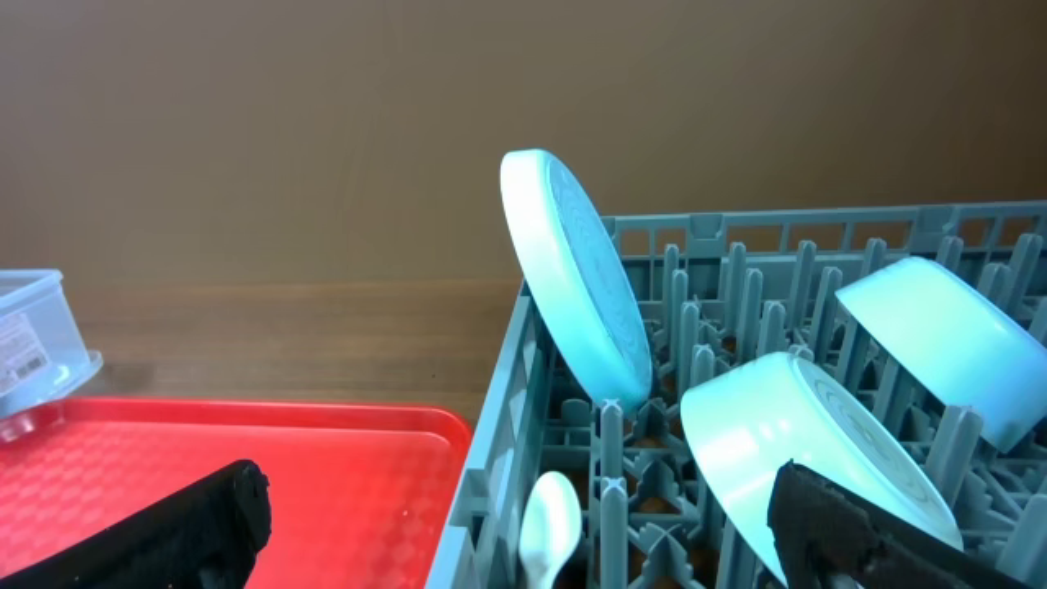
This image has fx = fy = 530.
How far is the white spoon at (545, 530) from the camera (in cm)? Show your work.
True size ≈ 2.8 cm
Opposite edges: (522, 527), (579, 535)
Apparent size = √((579 − 522)² + (535 − 527)²) = 58 px
Depth = focal length × true size ÷ apparent size = 530 × 2.8 ÷ 58 = 25.6 cm
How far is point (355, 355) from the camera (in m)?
0.506
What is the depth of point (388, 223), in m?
0.621
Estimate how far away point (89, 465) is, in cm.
39.5
